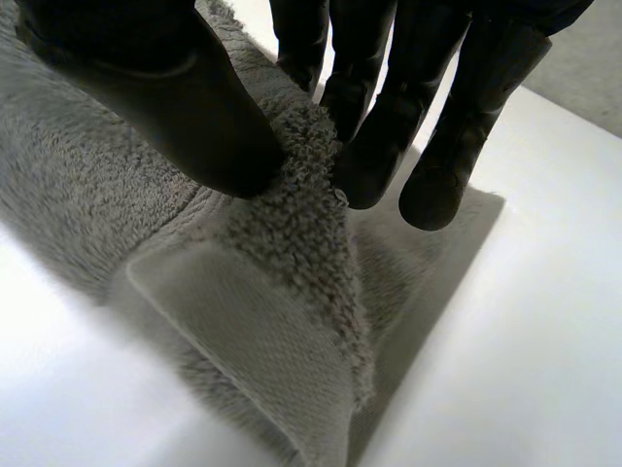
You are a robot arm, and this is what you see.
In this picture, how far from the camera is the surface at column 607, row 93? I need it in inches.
Roughly 20.6 in
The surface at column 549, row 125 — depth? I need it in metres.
Roughly 0.482 m
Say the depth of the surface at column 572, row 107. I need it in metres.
Roughly 0.553 m
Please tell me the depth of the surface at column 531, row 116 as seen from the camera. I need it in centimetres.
Roughly 49.8 cm
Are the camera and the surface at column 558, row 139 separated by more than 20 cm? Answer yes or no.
Yes
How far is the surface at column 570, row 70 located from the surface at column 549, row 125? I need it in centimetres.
Roughly 12.7 cm
